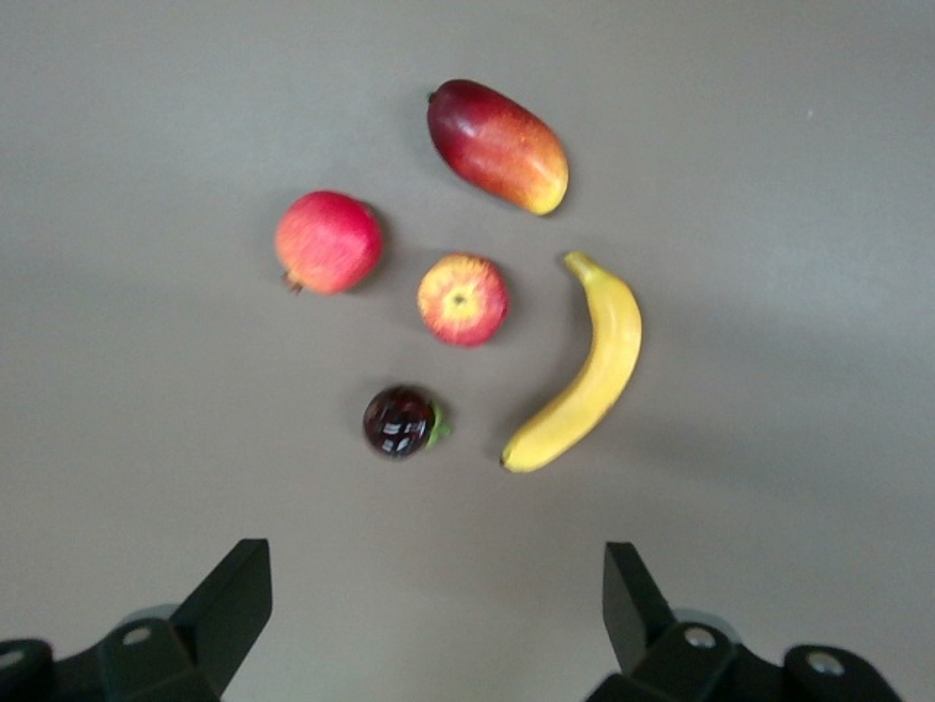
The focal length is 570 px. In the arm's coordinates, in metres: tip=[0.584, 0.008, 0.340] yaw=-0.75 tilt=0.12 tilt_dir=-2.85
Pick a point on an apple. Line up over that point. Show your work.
Apple: at (463, 300)
Spot straight below the gripper: (483, 356)
Error right in the image ≈ -0.011 m
Error up in the image ≈ 0.054 m
Image right, in the arm's axes = (cos(yaw), sin(yaw)) = (cos(-0.75), sin(-0.75)) = (0.732, -0.682)
Image up, in the arm's axes = (-sin(yaw), cos(yaw)) = (0.682, 0.732)
Move = error right × image right + error up × image up = -0.011 × (0.732, -0.682) + 0.054 × (0.682, 0.732) = (0.029, 0.047) m
Target = tip + move = (0.584, 0.008) + (0.029, 0.047) = (0.613, 0.055) m
Length of the move = √(0.029² + 0.047²) = 0.055 m
Already lined up (within 0.02 m)? 0.055 ≥ 0.02, so no
